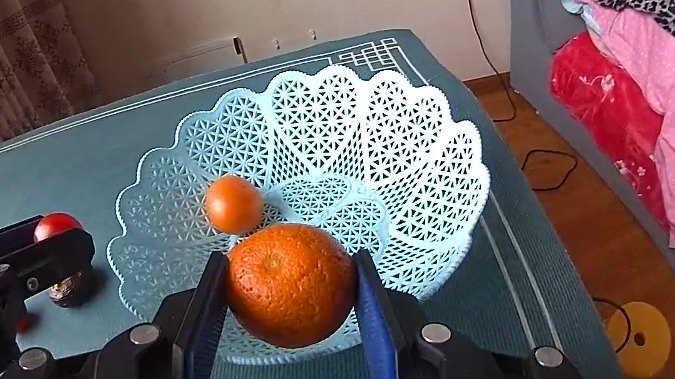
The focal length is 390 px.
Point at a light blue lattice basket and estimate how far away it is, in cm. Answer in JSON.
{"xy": [372, 160], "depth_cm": 26.7}
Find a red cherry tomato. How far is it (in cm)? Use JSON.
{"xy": [59, 222], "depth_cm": 15.2}
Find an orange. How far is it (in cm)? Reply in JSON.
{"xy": [292, 290], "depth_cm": 10.1}
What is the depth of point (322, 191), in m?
0.268
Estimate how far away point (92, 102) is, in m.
1.368
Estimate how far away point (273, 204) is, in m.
0.271
